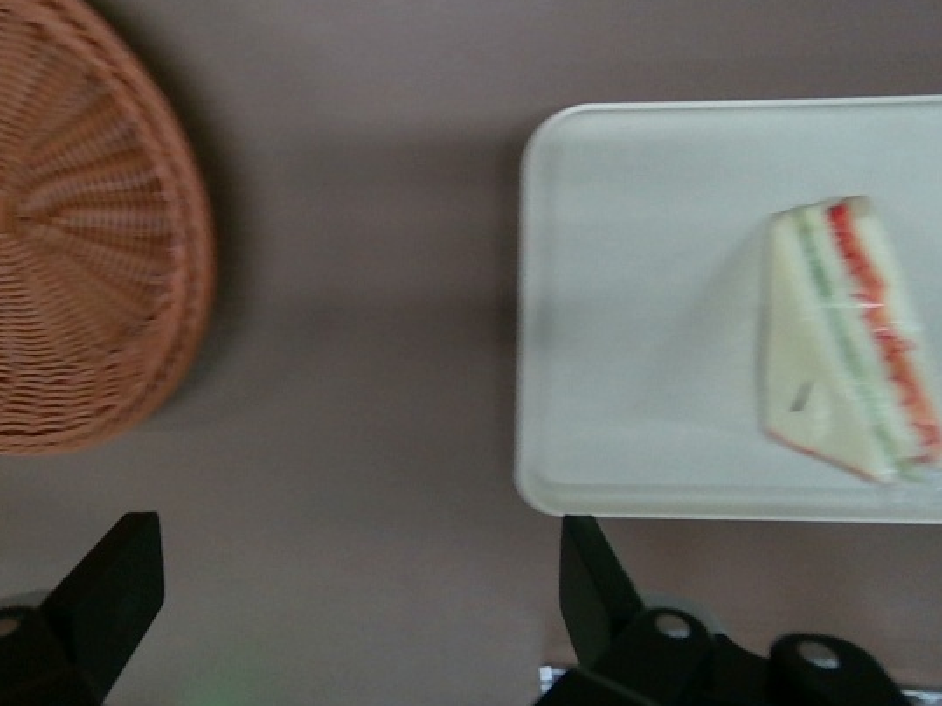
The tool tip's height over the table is twenty-five centimetres.
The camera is thirty-eight centimetres above the table.
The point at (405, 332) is zero centimetres above the table.
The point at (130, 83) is six centimetres above the table.
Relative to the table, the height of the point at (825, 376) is seven centimetres.
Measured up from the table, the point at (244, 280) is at zero centimetres.
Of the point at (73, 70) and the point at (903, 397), the point at (903, 397) is higher.
